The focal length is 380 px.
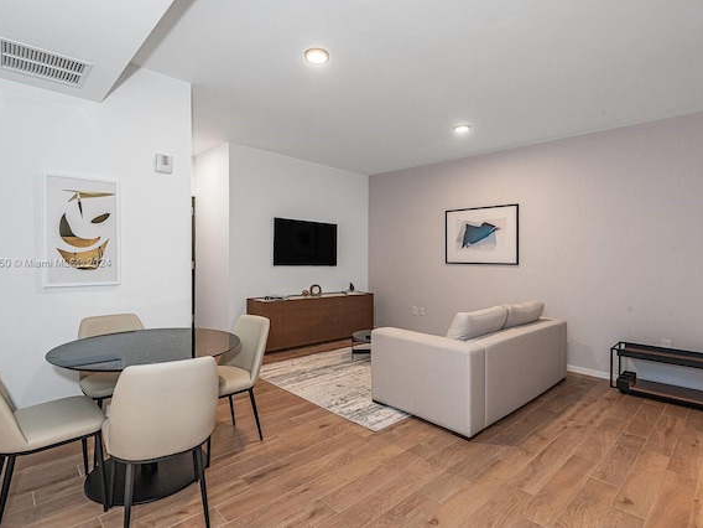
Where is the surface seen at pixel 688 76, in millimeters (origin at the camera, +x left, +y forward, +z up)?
(-2552, 2903, 1420)

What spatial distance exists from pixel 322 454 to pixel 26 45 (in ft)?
9.56

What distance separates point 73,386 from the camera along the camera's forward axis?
2682 mm

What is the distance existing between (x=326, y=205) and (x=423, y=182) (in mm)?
1526

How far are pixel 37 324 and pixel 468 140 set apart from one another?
4432mm

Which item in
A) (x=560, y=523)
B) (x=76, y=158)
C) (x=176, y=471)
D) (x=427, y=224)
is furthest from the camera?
(x=427, y=224)

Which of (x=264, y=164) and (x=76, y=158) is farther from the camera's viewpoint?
(x=264, y=164)

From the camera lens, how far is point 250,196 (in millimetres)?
5048

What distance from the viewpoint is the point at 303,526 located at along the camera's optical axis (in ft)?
5.92

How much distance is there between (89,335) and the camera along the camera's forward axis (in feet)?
8.37

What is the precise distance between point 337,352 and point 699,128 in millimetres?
4446

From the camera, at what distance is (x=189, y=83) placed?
3096 millimetres

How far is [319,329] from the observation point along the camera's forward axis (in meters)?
5.35

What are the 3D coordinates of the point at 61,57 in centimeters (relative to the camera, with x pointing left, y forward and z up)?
(167, 219, 119)

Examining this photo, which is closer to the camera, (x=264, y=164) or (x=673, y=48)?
(x=673, y=48)

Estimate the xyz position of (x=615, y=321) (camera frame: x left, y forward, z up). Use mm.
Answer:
(-2777, 4031, -603)

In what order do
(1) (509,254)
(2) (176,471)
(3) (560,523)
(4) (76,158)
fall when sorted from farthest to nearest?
1. (1) (509,254)
2. (4) (76,158)
3. (2) (176,471)
4. (3) (560,523)

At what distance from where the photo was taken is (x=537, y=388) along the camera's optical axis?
3.35 m

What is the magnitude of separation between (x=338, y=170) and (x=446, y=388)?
4246mm

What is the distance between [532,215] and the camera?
4.63 m

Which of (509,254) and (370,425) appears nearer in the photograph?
(370,425)

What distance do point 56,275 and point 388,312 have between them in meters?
4.58

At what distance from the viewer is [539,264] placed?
4585 mm
